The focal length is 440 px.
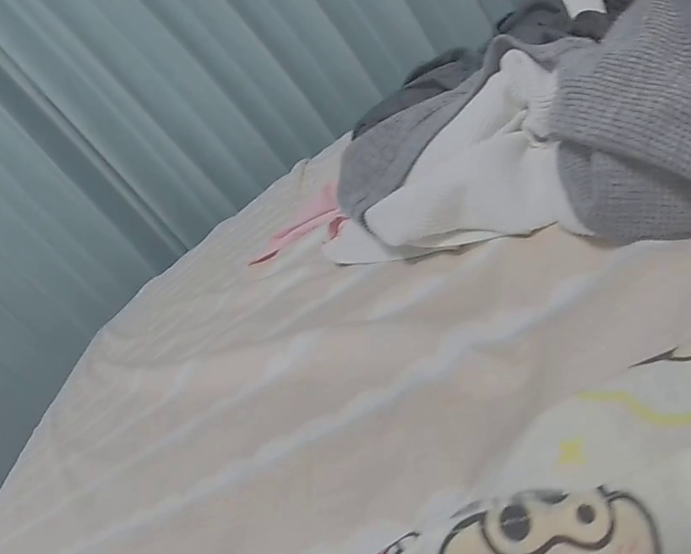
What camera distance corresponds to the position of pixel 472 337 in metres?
0.197

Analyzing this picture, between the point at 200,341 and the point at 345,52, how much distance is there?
1143 mm

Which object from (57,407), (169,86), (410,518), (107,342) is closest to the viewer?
(410,518)

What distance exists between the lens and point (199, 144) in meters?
1.320

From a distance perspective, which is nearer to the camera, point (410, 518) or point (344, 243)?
point (410, 518)

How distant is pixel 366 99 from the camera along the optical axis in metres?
1.363

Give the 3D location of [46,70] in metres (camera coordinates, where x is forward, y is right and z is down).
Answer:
(1.150, -0.853, -0.681)

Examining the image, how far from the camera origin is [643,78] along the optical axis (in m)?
0.167

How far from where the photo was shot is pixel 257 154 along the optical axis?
136.0 centimetres

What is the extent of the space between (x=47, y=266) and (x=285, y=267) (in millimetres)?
1296

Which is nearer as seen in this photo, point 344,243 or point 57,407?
point 344,243

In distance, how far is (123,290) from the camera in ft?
4.643

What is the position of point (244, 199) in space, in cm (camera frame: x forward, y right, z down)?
(139.6, -31.0, -25.2)

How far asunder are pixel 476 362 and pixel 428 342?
0.034 meters

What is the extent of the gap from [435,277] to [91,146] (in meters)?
1.354

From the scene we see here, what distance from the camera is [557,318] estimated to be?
17.6cm

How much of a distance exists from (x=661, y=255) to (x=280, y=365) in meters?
0.221

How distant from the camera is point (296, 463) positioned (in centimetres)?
19.5

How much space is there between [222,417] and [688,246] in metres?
0.278

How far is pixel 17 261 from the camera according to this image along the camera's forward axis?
131.0cm

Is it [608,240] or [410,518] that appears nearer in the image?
[410,518]

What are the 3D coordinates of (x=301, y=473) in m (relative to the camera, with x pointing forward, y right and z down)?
(0.188, -0.020, 0.090)

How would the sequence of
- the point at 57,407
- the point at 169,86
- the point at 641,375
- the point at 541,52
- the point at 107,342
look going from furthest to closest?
the point at 169,86 > the point at 107,342 > the point at 57,407 > the point at 541,52 > the point at 641,375
